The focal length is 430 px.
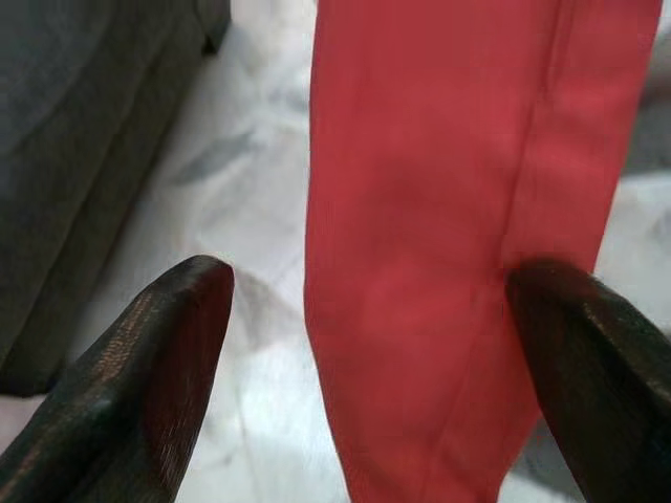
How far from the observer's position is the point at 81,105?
1.960ft

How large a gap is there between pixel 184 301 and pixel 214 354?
2.8 centimetres

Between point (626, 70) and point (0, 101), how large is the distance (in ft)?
2.09

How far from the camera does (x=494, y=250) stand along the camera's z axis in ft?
0.32

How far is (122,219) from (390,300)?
808 millimetres

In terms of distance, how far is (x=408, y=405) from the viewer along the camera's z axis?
0.10 metres

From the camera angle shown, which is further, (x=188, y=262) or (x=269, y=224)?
(x=269, y=224)

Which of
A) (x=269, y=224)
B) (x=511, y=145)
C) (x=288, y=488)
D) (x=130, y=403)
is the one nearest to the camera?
(x=130, y=403)

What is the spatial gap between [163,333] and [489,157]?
2.93 inches

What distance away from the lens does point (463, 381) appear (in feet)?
0.32

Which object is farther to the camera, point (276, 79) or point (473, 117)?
point (276, 79)

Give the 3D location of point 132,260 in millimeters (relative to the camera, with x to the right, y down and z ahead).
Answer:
(-403, 21, 829)

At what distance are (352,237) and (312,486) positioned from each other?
0.66m

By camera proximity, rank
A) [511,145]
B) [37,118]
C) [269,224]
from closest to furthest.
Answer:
[511,145]
[37,118]
[269,224]

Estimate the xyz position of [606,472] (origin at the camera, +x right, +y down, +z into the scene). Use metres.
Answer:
(0.039, 0.033, 0.062)

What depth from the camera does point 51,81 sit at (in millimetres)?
549

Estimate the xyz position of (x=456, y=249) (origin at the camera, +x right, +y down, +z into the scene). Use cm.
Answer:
(2.7, 0.0, 9.8)

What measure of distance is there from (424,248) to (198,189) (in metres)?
0.82

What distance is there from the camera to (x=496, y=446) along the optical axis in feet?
0.33

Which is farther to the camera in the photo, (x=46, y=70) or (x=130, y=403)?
(x=46, y=70)

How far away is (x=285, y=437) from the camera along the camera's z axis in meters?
0.68

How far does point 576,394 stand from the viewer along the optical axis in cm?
7.0

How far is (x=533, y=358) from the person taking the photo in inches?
3.26
